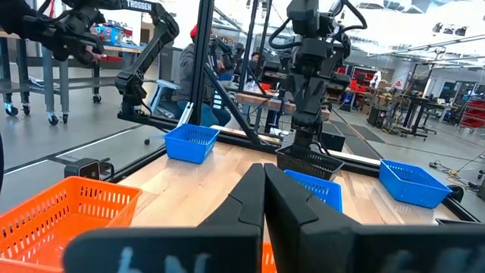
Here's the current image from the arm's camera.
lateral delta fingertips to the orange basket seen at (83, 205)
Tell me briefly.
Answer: Around 0.240 meters to the left.
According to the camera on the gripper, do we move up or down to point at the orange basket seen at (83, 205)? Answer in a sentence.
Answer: It has to go down to point at the orange basket seen at (83, 205).
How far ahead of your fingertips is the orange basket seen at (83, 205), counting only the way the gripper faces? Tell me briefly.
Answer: 0.197 meters from the fingertips.
